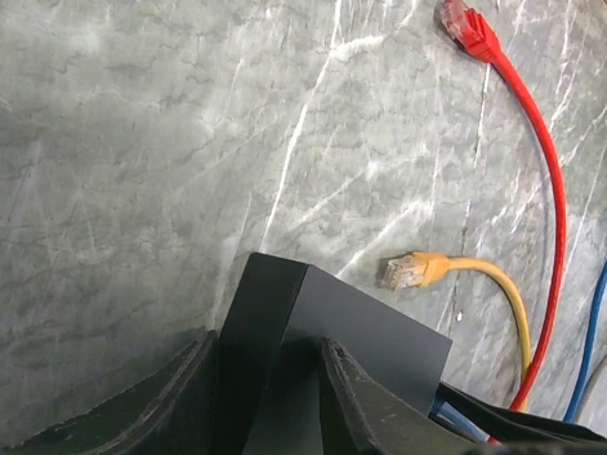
**Question:** Determine the axial distance between the fingertips and the red plug at column 465, row 26.
[a] 8.1 centimeters [b] 13.7 centimeters [c] 4.8 centimeters
**Answer:** [b]

**Question:** Range to the yellow plug at column 416, row 268?
[a] 9.0 centimeters [b] 20.8 centimeters [c] 6.0 centimeters [d] 13.7 centimeters
**Answer:** [b]

**Question:** Give the lateral move that would center the gripper on the yellow plug at column 416, row 268.
[a] 5.8 centimeters to the left [b] 5.8 centimeters to the right
**Answer:** [b]

